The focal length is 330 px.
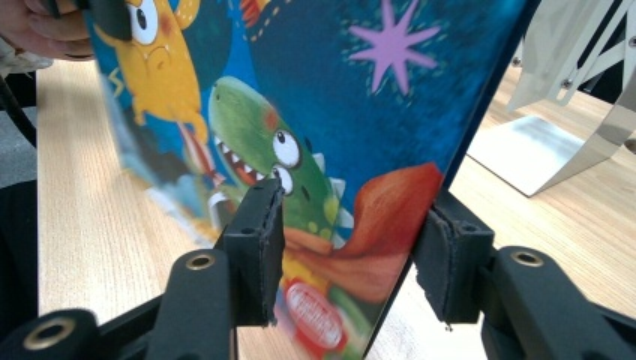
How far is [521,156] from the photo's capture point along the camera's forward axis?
30.5cm

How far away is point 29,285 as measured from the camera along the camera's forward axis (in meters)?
0.25

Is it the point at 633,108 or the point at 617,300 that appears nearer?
the point at 617,300

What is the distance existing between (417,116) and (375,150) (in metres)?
0.01

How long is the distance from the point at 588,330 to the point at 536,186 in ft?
0.87

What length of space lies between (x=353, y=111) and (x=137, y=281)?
0.556ft

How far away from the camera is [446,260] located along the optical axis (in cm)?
7.2

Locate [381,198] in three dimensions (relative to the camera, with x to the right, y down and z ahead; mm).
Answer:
(17, 5, 87)

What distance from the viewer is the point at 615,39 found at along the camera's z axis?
0.29 m

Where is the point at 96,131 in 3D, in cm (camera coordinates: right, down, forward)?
(-19.7, -4.3, 28.9)

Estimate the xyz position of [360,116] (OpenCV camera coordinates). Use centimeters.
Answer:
(1.1, -1.6, 8.3)

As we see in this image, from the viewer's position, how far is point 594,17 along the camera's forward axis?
28.9 centimetres

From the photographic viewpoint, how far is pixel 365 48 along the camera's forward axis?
0.253 ft

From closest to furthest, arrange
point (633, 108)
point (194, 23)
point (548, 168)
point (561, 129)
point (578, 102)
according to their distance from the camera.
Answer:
point (194, 23), point (633, 108), point (548, 168), point (561, 129), point (578, 102)

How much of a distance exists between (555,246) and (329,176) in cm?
22.0

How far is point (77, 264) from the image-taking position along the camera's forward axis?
0.19m

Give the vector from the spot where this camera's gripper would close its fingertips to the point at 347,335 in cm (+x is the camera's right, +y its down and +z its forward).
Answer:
(0.2, 5.1, 0.8)

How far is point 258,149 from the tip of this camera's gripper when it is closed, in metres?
0.04

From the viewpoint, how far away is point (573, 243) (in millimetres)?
235

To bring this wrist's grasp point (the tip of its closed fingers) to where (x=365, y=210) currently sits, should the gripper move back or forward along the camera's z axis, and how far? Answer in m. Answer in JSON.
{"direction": "back", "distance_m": 0.021}

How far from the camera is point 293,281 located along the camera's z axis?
0.457 ft

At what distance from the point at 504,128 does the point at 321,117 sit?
0.32 m

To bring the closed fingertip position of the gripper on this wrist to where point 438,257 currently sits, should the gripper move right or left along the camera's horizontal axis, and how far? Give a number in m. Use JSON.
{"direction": "right", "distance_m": 0.019}

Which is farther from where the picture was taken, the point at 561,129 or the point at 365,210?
the point at 561,129

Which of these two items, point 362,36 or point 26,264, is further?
point 26,264

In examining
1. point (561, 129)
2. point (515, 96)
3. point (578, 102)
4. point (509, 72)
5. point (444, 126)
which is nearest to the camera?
point (444, 126)

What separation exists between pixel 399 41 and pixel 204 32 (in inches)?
3.37
